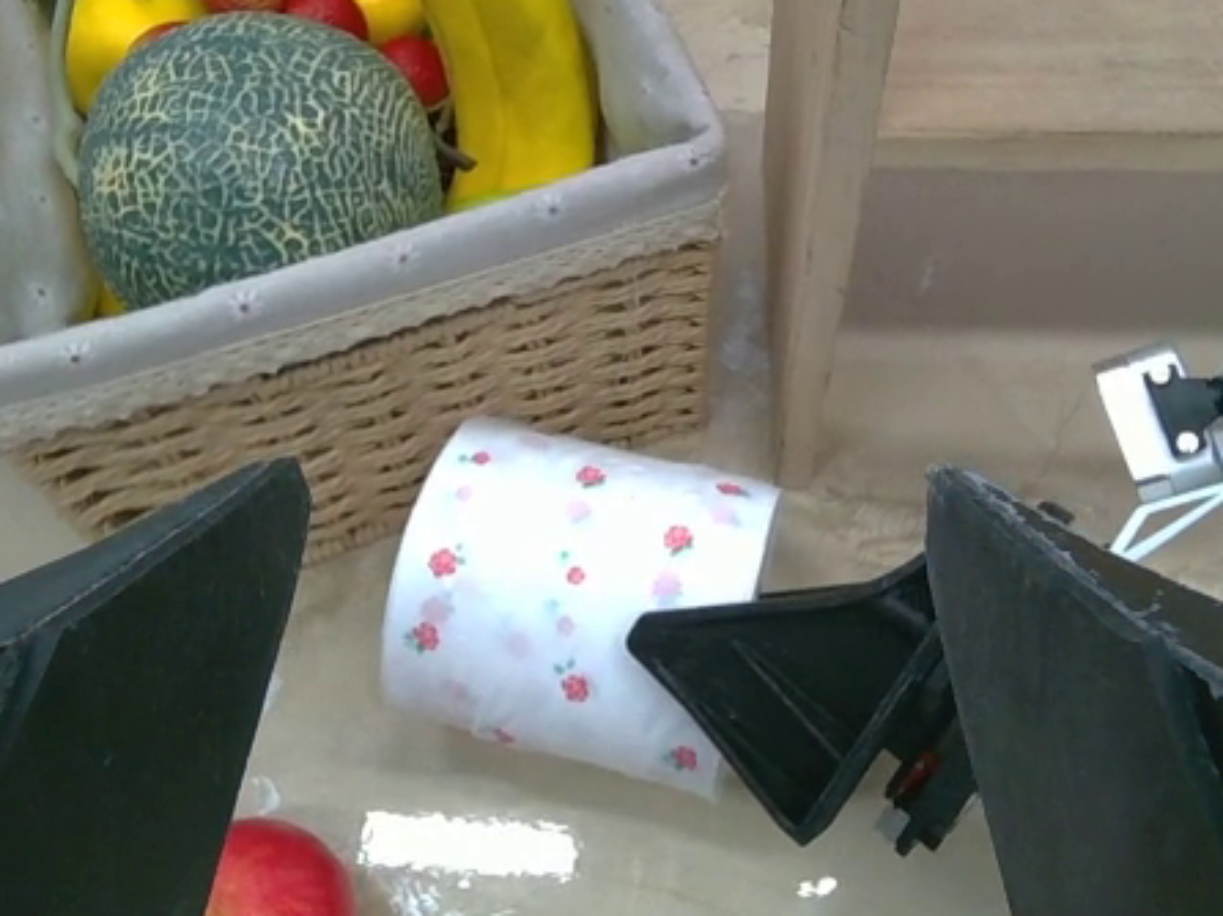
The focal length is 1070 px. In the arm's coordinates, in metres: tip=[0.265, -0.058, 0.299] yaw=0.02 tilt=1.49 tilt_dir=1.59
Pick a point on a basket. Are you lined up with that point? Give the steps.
Basket: at (366, 371)
Spot straight below the gripper: (668, 880)
Gap right in the picture ≈ -0.100 m
Gap up in the picture ≈ 0.139 m
Picture right, in the arm's axes = (cos(yaw), sin(yaw)) = (cos(0.02), sin(0.02)) = (1.000, 0.020)
Picture up, in the arm's axes = (-sin(yaw), cos(yaw)) = (-0.020, 1.000)
Move = gap right * picture right + gap up * picture up = -0.100 * (1.000, 0.020) + 0.139 * (-0.020, 1.000) = (-0.103, 0.137) m
Goal = tip + move = (0.265, -0.058) + (-0.103, 0.137) = (0.162, 0.079) m
Distance to move = sqrt((-0.103)^2 + 0.137^2) = 0.171 m
Lined up (within 0.02 m)? 0.171 >= 0.02, so no
